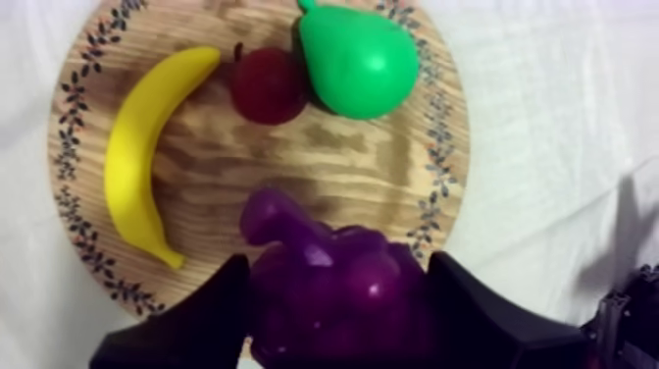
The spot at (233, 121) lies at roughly 25.9 centimetres from the camera.
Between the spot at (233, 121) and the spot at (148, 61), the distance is 7.8 centimetres.
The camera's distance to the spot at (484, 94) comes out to 28.6 centimetres.
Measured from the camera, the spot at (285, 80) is 21.4 centimetres away.
